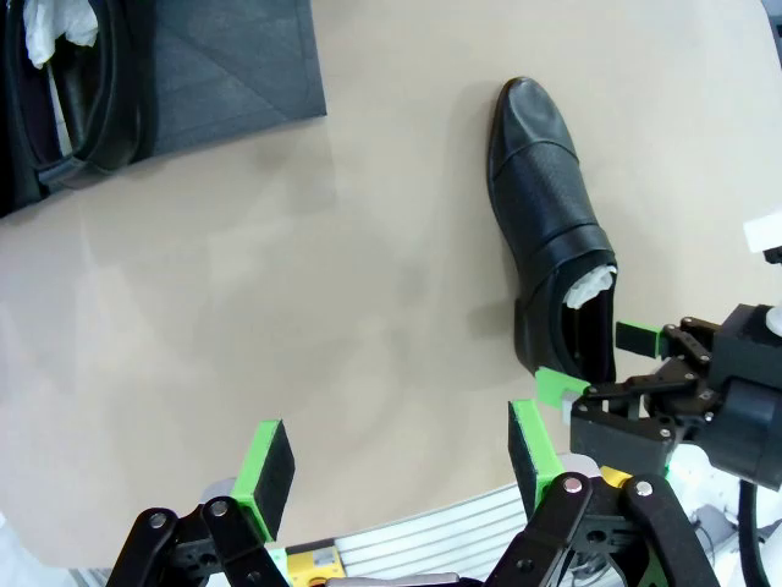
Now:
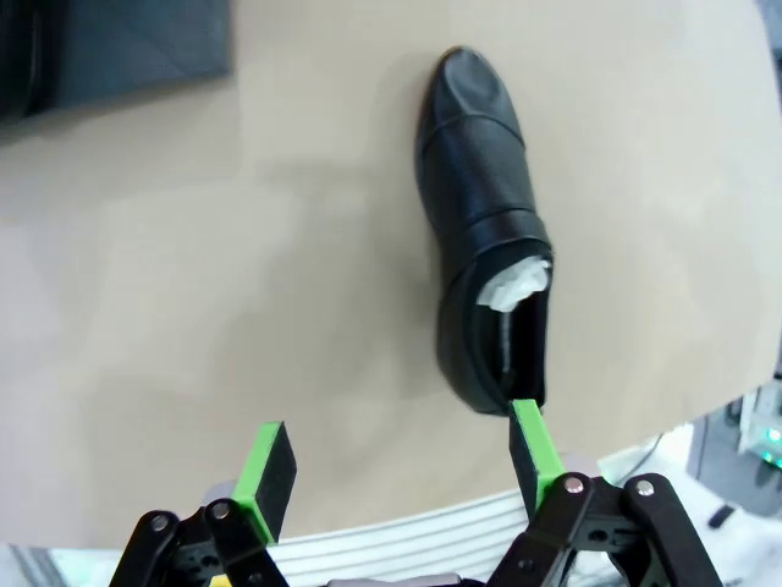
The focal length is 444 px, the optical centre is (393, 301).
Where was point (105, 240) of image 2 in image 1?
[209, 273]
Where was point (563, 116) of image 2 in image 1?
[605, 130]
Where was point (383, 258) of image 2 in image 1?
[466, 270]
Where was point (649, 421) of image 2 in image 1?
hidden
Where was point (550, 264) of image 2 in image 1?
[615, 269]
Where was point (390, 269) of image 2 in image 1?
[472, 279]
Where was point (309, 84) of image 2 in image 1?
[390, 119]
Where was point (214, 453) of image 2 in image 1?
[323, 456]
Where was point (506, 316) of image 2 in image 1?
[577, 311]
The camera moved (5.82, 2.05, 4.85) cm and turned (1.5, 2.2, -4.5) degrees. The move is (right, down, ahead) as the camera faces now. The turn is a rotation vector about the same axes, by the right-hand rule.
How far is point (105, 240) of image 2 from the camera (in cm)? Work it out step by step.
In image 1: (209, 273)
Lens distortion: too large to triangulate
Estimated depth: about 28.7 cm
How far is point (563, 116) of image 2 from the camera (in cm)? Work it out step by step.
In image 1: (605, 130)
Lens distortion: too large to triangulate
Estimated depth: about 35.3 cm
